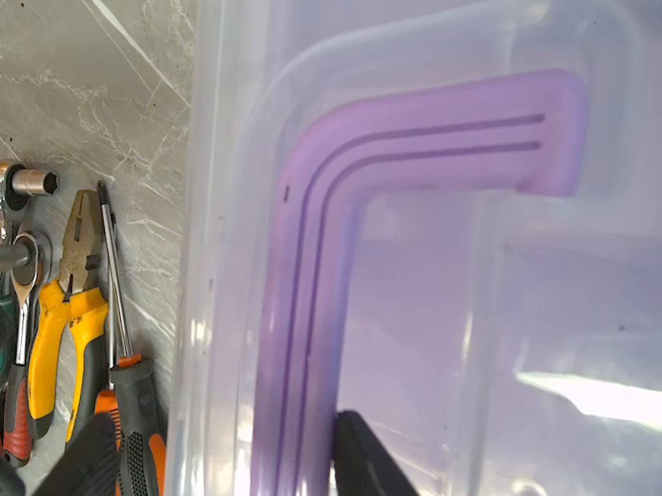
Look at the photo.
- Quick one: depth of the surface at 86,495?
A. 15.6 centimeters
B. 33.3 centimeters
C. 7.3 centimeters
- C
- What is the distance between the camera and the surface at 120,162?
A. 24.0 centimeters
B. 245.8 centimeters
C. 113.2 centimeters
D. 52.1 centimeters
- A
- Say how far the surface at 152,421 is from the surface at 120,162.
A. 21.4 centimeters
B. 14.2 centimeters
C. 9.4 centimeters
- B
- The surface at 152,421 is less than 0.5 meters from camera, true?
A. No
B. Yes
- B
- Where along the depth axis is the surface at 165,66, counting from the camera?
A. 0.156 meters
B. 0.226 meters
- B
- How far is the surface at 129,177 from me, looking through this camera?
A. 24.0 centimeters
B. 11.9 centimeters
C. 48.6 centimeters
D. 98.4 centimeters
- A
